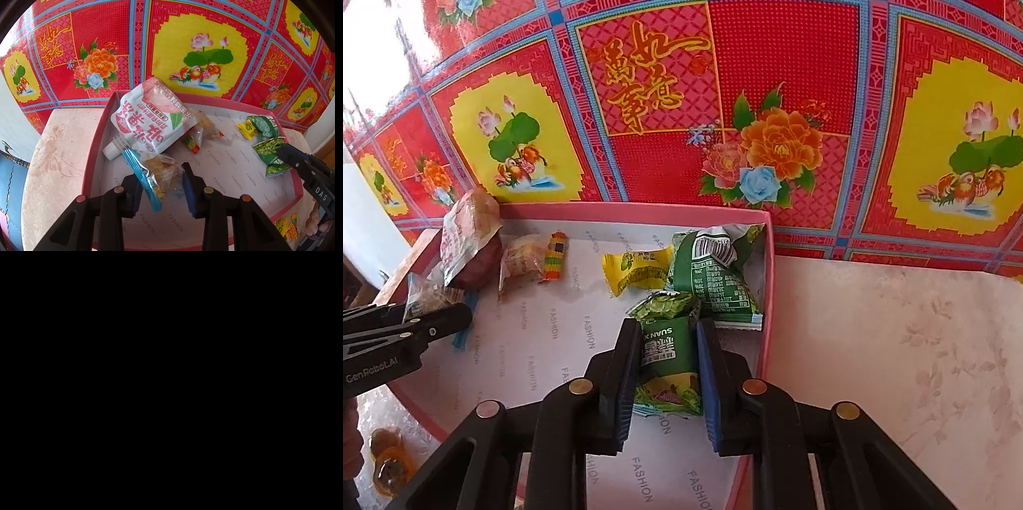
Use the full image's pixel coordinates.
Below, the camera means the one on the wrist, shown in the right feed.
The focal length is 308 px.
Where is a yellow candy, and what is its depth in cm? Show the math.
Position in the image: (634, 269)
Edge pixels: (636, 251), (641, 288)
Span in pixels = sqrt((641 - 636)^2 + (288 - 251)^2) = 37 px
Real span ≈ 2.2 cm
Depth = focal length * real span / span in pixels = 308 * 2.2 / 37 = 18.3 cm
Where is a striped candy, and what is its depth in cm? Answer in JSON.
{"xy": [556, 256], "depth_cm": 20.5}
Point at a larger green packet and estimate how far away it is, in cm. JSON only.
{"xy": [714, 274], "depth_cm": 13.8}
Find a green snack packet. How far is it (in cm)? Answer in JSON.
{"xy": [666, 359], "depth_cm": 10.7}
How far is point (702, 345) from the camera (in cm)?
10.0
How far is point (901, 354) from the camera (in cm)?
12.1
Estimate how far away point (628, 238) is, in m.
0.209
